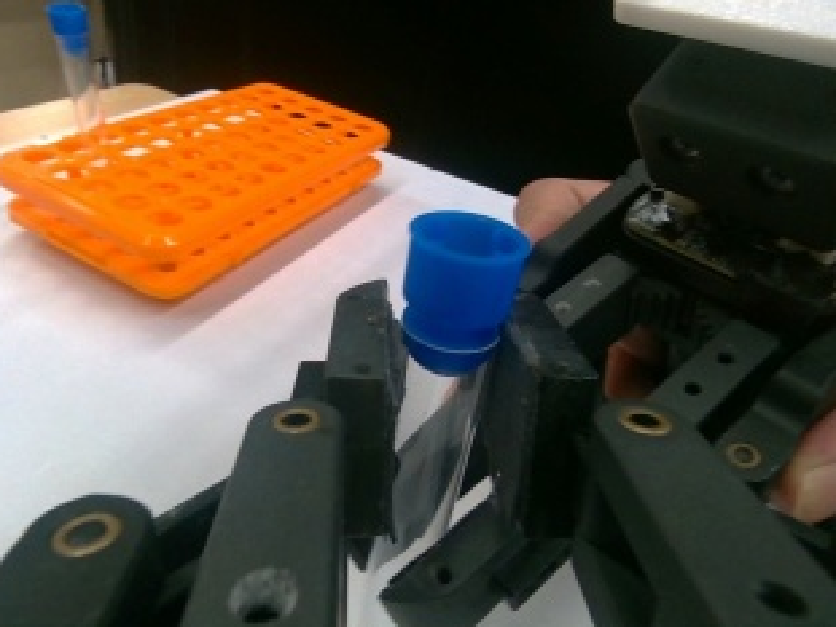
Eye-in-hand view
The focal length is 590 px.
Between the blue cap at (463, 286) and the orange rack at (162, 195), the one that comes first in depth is the blue cap.
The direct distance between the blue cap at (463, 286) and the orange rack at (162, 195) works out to 27 cm.
